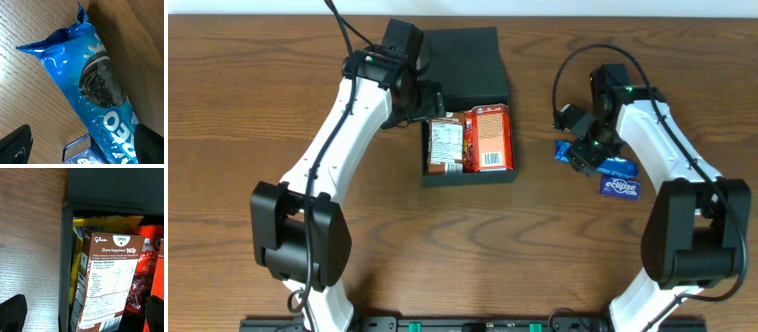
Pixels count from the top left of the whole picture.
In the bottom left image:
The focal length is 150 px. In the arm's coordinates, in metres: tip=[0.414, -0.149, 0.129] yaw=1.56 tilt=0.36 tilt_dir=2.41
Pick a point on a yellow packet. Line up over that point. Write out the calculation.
Yellow packet: pixel (109, 224)
Where the gripper would land: (63, 255)
Offset right in the image ≈ 0.060 m
Offset up in the image ≈ 0.048 m
Image right, in the arm's axes = (cos(yaw), sin(yaw)) = (cos(1.56), sin(1.56)) = (0.011, 1.000)
Image up, in the arm's axes = (-sin(yaw), cos(yaw)) = (-1.000, 0.011)
Move = offset right × image right + offset up × image up = 0.060 × (0.011, 1.000) + 0.048 × (-1.000, 0.011) = (-0.047, 0.061) m
Target = tip + move = (0.414, -0.149) + (-0.047, 0.061) = (0.367, -0.088) m
Length of the move = √((-0.047)² + 0.061²) = 0.077 m
Lined up before moving (within 0.02 m)? 0.077 ≥ 0.02, so no
